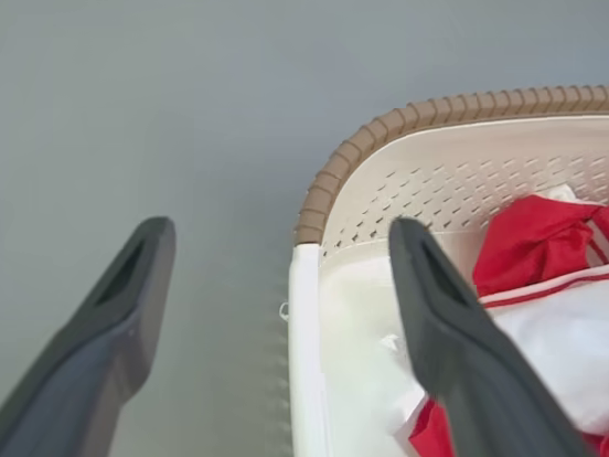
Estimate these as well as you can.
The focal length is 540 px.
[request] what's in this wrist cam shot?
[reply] A white basket with a brown rim sits on a plain grey surface with red and white fabric inside it, and two dark gripper fingers show in the foreground.
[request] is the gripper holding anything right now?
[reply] No, the fingers are open and nothing is gripped between them.
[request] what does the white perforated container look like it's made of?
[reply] Probably plastic
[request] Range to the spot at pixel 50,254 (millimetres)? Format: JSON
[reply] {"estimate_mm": 306}
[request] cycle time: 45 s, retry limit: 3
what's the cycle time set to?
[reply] The cycle time is 45 s.
